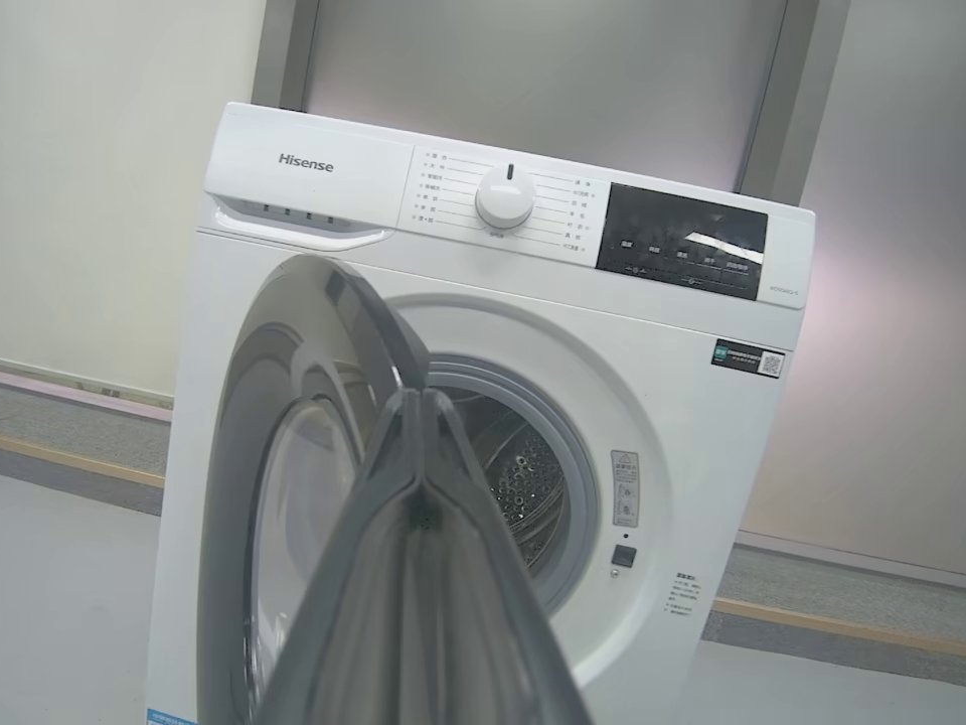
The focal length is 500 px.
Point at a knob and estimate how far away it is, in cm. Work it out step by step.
Position in the image: (504, 194)
Edge pixels: (505, 165), (505, 229)
Size in pixels = 229 - 165 = 64 px
Real size: about 5.5 cm
Distance = focal length * real size / size in pixels = 500 * 5.5 / 64 = 43.0 cm
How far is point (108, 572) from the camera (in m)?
1.032
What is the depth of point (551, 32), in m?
1.186
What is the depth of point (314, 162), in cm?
45.9
